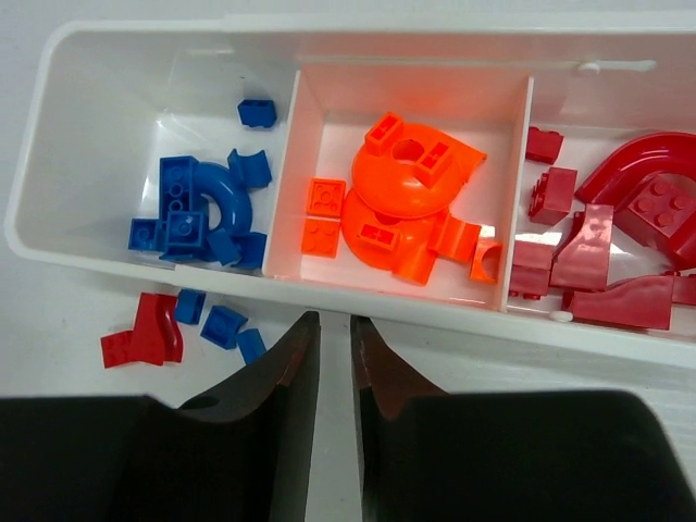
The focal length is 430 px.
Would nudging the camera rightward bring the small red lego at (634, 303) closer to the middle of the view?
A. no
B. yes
B

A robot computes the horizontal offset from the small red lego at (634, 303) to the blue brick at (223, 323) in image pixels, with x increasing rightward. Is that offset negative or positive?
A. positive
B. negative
B

